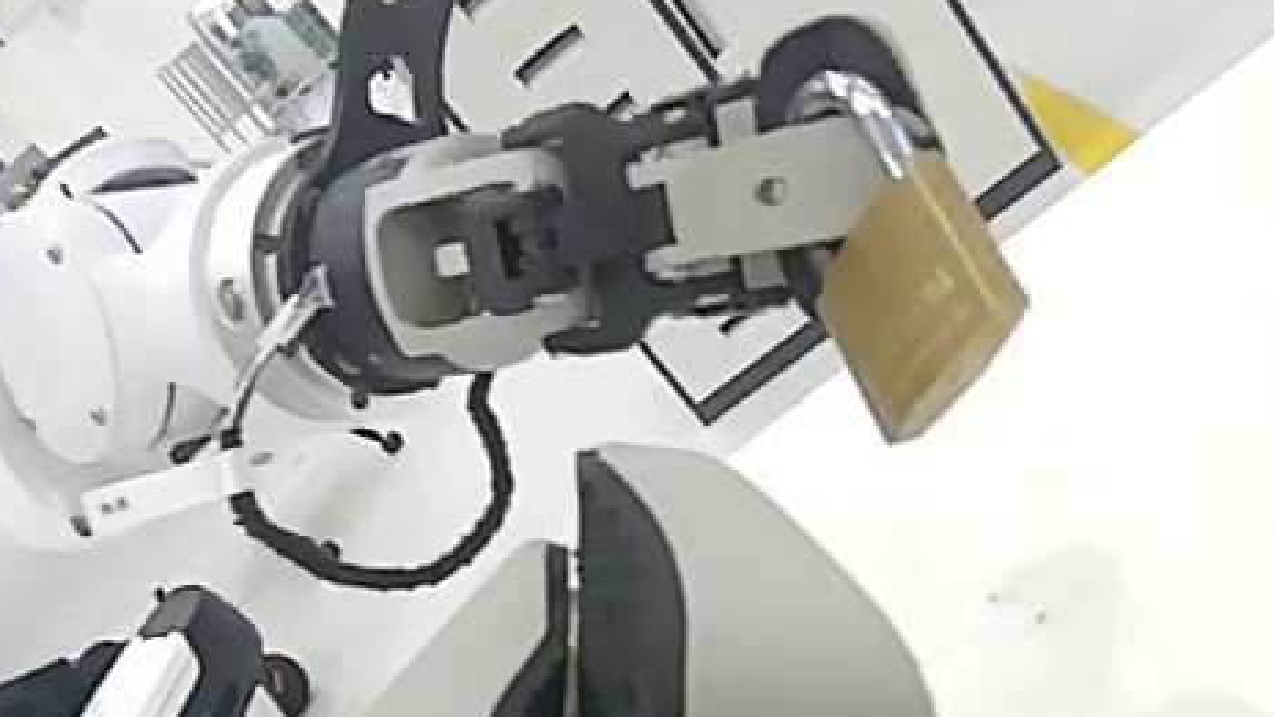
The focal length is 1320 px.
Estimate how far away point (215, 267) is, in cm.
32.7
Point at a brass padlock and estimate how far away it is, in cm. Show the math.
Location: (918, 303)
Opposite edges: (825, 282), (972, 202)
Apparent size = √((972 − 825)² + (282 − 202)²) = 167 px
Actual size ≈ 2.8 cm
Depth = focal length × actual size / apparent size = 1320 × 2.8 / 167 = 22.1 cm
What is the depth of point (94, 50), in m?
5.742
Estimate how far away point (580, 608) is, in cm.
11.6
